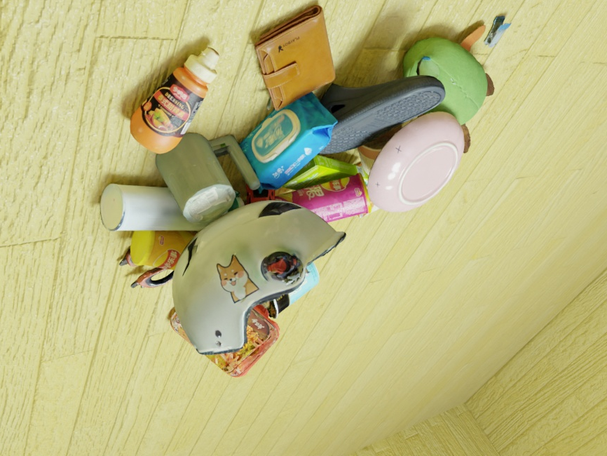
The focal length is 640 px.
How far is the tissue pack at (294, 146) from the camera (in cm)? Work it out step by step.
Edges: (254, 172), (325, 107)
Physical size parallel to the image plane ≈ 14.2 cm
Apparent size = √((325 - 254)² + (172 - 107)²) = 96 px
Distance = focal length × physical size / apparent size = 640 × 14.2 / 96 = 94.7 cm
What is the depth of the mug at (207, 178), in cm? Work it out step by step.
Edges: (184, 135), (228, 209)
Physical size parallel to the image plane ≈ 12.3 cm
Apparent size = √((228 - 184)² + (209 - 135)²) = 86 px
Distance = focal length × physical size / apparent size = 640 × 12.3 / 86 = 91.5 cm
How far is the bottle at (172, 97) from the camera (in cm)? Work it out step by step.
Edges: (219, 55), (136, 140)
Physical size parallel to the image plane ≈ 15.0 cm
Apparent size = √((219 - 136)² + (140 - 55)²) = 119 px
Distance = focal length × physical size / apparent size = 640 × 15.0 / 119 = 80.7 cm
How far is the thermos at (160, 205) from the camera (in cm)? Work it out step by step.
Edges: (102, 222), (207, 224)
Physical size parallel to the image plane ≈ 16.0 cm
Apparent size = √((207 - 102)² + (224 - 222)²) = 105 px
Distance = focal length × physical size / apparent size = 640 × 16.0 / 105 = 97.5 cm
